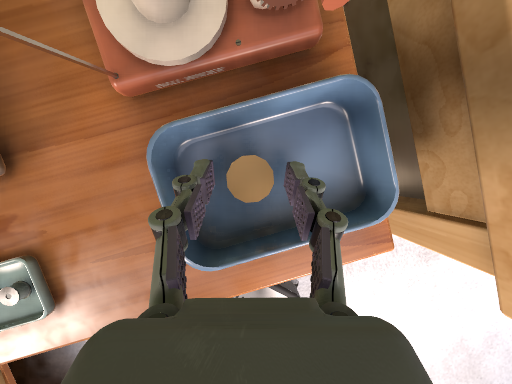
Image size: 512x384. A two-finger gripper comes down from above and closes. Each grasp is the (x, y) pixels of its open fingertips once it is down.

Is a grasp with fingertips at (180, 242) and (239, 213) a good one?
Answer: No

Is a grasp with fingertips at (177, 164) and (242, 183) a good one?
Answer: No

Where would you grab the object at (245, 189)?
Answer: [[219, 191], [279, 164]]

